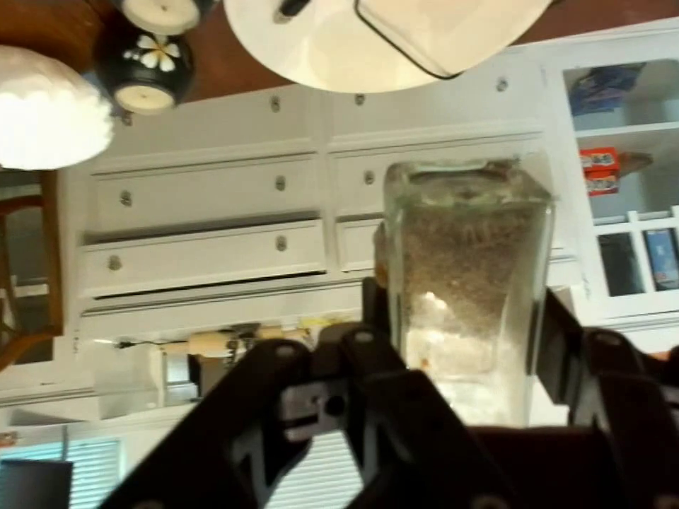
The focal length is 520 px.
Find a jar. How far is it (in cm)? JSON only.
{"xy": [467, 261], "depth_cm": 13.6}
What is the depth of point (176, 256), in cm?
132.8
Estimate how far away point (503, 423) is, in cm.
14.9
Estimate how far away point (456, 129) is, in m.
1.479
